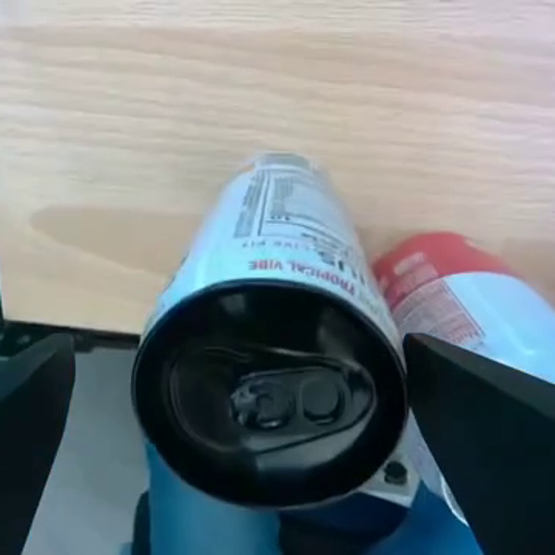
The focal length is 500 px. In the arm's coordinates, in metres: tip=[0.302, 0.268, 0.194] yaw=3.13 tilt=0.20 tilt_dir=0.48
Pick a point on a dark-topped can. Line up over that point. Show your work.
Dark-topped can: pixel (275, 370)
Spot straight below the gripper: (253, 364)
Gap right in the image ≈ 0.005 m
Gap up in the image ≈ 0.005 m
Image right, in the arm's axes = (cos(yaw), sin(yaw)) = (cos(3.13), sin(3.13)) = (-1.000, 0.012)
Image up, in the arm's axes = (-sin(yaw), cos(yaw)) = (-0.012, -1.000)
Move = gap right × image right + gap up × image up = 0.005 × (-1.000, 0.012) + 0.005 × (-0.012, -1.000) = (-0.005, -0.005) m
Target = tip + move = (0.302, 0.268) + (-0.005, -0.005) = (0.297, 0.263) m
Length of the move = √((-0.005)² + (-0.005)²) = 0.007 m
Already lined up (within 0.02 m)? 0.007 < 0.02, so yes
